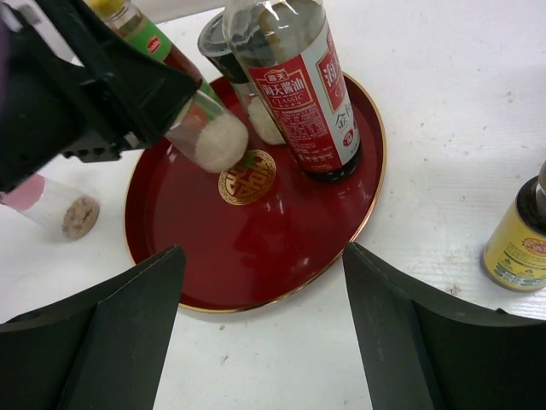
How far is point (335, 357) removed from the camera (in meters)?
0.264

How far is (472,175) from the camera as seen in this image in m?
0.285

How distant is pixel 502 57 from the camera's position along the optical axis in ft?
1.062

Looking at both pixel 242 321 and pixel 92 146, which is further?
pixel 242 321

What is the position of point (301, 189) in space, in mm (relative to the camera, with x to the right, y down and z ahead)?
(27, -19, 339)

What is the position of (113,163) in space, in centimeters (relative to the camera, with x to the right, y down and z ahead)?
(-23.3, -6.4, 48.4)

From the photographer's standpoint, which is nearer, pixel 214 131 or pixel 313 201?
pixel 214 131

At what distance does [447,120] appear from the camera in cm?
31.7

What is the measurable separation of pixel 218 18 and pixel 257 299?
0.250 meters

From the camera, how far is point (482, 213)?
269 millimetres

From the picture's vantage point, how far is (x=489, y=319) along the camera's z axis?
0.063m

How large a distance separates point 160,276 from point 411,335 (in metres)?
0.083

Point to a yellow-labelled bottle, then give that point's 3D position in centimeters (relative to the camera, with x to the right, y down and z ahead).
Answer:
[520, 243], at (13.3, 1.9, 17.9)

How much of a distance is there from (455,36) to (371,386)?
1.252 ft

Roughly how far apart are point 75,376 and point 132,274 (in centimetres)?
4.0

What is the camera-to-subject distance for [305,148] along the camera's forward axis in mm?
277

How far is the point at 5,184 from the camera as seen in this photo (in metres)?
0.180

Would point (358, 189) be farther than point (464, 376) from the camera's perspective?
Yes
